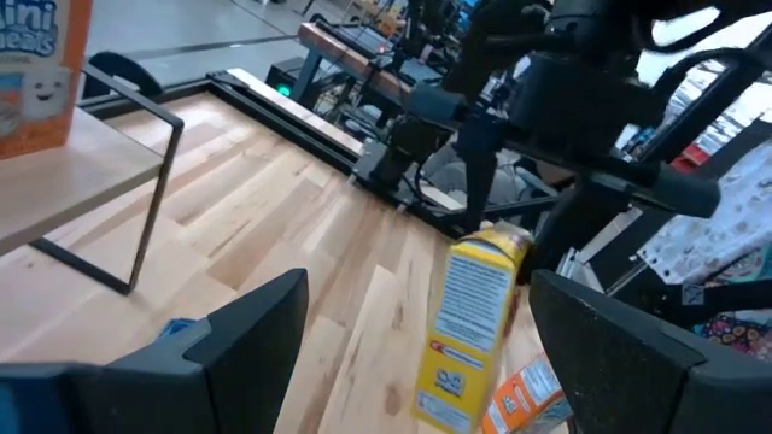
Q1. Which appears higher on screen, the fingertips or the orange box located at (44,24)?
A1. The orange box located at (44,24).

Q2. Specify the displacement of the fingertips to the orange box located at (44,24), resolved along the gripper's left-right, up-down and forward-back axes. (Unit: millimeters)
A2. Left 173 millimeters, up 80 millimeters and forward 107 millimeters.

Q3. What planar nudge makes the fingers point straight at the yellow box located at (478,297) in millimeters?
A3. Right 41 millimeters and down 62 millimeters.

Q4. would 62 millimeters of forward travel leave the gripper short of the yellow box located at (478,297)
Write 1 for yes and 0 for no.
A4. 1

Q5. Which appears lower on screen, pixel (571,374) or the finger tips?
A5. Pixel (571,374).

